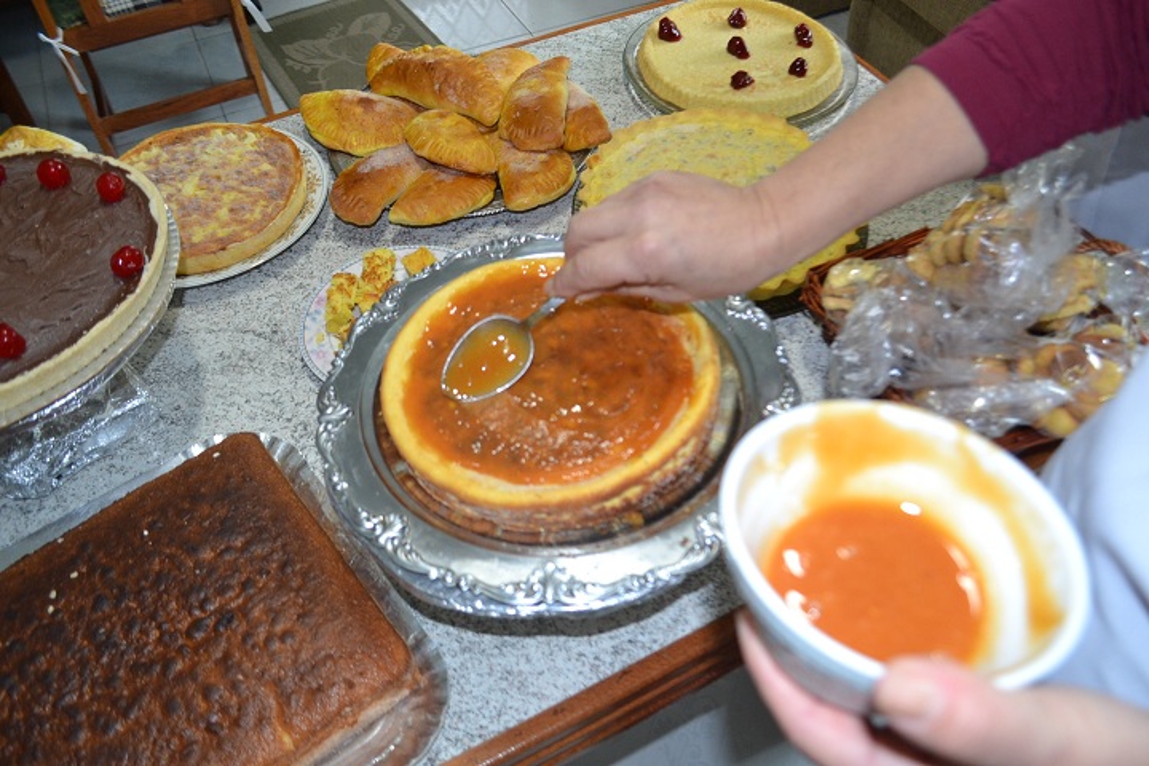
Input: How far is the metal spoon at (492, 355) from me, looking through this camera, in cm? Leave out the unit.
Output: 84.5
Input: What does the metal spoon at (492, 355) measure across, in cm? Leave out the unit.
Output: 5.1
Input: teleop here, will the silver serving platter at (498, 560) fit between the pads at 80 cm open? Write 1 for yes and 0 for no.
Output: 1
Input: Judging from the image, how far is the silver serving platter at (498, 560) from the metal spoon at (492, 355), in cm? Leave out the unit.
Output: 16.1
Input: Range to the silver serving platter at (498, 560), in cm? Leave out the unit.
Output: 76.2
